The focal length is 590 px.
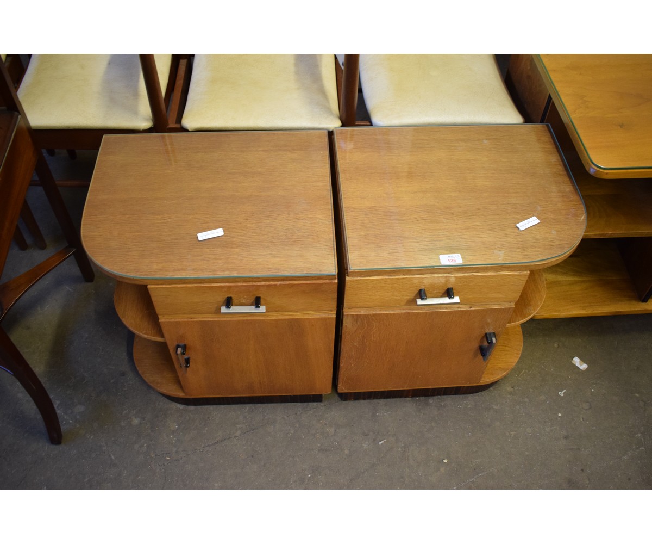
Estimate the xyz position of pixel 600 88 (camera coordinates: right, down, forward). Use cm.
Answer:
(64, -43, 138)

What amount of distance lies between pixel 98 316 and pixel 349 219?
0.91 metres

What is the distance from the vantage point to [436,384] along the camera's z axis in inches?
59.4

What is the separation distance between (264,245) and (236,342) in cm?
26

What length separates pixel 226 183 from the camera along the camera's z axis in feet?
4.23

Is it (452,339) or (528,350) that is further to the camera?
(528,350)

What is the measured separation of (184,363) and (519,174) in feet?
2.83

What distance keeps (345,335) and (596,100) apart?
30.8 inches

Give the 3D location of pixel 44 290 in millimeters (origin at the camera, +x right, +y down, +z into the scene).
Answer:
(-848, 55, 1782)

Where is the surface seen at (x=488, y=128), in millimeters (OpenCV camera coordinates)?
(386, -341, 1405)

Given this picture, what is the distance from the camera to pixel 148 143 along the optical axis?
1.36 meters

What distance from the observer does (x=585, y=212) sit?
1.24 metres

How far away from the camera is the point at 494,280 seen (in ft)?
3.93

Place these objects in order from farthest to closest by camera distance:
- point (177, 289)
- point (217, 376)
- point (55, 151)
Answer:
point (55, 151) > point (217, 376) > point (177, 289)

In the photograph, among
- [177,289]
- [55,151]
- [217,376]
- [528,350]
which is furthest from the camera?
[55,151]

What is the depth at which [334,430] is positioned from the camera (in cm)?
153

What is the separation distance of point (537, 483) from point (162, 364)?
0.99 meters

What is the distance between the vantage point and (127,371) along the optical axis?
162 cm

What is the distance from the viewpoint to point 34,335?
1.68 meters

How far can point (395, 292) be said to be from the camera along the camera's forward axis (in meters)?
1.21

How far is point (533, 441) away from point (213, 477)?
813 millimetres

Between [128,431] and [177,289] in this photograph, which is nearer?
[177,289]

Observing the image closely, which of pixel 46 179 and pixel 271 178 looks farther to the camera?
pixel 46 179
